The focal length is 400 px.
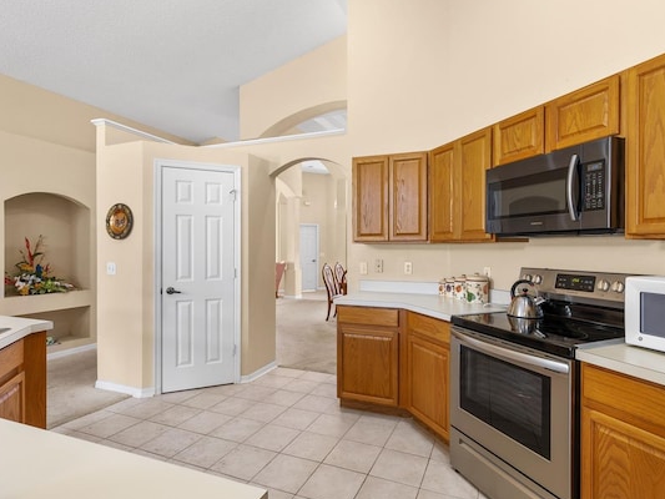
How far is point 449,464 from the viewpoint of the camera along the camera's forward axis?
2369 mm

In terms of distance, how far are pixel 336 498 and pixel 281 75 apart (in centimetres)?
533

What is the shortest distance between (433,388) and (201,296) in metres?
2.31

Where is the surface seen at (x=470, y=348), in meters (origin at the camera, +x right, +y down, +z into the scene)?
(0.78, 0.55, 2.16)

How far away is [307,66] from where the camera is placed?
557cm

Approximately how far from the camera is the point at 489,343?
2006mm

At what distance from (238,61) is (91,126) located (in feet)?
7.49

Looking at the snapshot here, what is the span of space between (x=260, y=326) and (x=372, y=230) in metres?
1.62

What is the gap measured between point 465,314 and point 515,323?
348 millimetres

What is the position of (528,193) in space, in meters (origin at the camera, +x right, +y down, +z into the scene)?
(1.15, -0.32, 2.25)

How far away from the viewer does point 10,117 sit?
4.90 m

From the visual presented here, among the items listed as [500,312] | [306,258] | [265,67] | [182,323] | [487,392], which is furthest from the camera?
[306,258]

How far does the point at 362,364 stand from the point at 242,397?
1.20 metres

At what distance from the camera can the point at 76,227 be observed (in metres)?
5.55

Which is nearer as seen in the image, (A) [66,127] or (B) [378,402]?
(B) [378,402]

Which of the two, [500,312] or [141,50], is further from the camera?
[141,50]

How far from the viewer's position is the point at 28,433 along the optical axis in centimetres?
87

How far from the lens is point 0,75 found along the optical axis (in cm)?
479

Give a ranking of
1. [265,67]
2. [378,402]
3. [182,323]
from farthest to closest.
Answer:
[265,67], [182,323], [378,402]

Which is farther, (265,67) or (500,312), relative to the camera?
(265,67)

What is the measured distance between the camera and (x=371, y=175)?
343 cm

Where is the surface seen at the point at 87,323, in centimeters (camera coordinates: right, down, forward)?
(-322, 98, 542)

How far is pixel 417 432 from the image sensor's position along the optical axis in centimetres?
283
